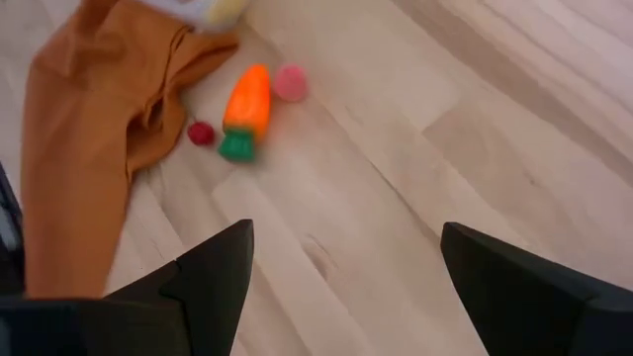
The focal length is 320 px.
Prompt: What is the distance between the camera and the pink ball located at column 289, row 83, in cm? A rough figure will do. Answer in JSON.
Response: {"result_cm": 28}

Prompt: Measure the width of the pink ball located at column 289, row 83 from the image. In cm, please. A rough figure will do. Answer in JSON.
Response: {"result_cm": 3}

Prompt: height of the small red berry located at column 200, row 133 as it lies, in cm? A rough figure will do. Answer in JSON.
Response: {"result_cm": 2}

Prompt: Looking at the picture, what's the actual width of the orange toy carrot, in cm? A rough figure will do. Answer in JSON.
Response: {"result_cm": 4}

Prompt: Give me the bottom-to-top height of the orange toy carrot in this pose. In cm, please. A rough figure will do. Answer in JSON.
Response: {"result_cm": 3}

